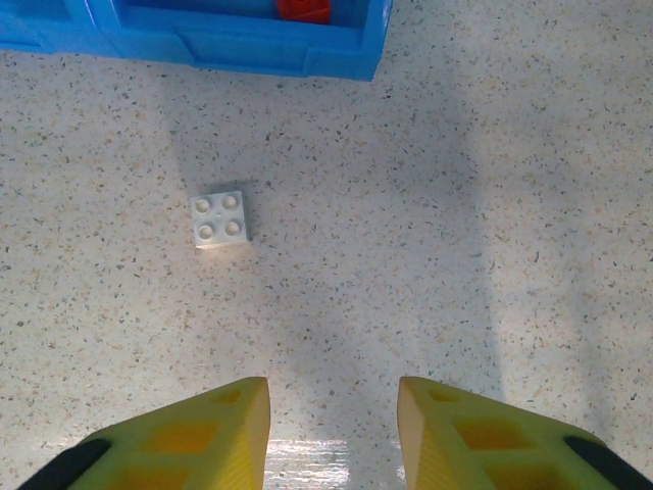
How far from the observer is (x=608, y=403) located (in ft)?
0.902

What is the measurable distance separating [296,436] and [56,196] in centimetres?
22.1

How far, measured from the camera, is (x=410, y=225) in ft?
0.892

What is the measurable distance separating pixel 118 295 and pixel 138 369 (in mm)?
49

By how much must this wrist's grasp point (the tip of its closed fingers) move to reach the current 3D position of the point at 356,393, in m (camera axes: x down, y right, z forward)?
(0.061, 0.018, 0.171)

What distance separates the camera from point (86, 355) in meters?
0.253

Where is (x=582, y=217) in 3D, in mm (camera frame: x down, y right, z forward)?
(-22, 180, 280)

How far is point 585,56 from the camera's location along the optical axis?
0.940 feet

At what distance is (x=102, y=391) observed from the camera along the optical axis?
25.3 centimetres

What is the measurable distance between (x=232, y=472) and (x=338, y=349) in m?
0.207

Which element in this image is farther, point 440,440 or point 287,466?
point 287,466

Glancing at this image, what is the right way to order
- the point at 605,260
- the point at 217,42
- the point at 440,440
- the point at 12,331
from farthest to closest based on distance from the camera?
the point at 605,260
the point at 12,331
the point at 217,42
the point at 440,440

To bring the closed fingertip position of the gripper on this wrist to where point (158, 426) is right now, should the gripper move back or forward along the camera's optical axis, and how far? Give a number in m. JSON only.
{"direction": "back", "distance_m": 0.024}

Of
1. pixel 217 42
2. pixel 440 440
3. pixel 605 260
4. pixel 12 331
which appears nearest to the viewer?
pixel 440 440

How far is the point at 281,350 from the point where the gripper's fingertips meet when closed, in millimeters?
175

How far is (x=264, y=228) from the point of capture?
0.869ft

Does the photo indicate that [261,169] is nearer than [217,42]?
No

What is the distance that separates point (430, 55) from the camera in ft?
0.914

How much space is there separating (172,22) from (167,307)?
0.167 m

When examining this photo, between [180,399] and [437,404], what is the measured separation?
0.226 meters

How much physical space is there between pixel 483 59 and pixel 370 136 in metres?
0.099

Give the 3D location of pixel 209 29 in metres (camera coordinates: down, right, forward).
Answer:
(-0.118, -0.063, 0.212)

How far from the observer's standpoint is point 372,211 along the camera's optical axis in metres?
0.270

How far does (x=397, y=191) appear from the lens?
0.272m

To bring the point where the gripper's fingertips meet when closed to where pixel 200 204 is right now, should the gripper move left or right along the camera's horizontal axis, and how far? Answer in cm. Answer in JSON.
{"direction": "left", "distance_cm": 7.9}

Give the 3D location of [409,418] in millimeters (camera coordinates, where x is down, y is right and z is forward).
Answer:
(35, 17, 82)

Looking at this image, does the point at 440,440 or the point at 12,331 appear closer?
the point at 440,440
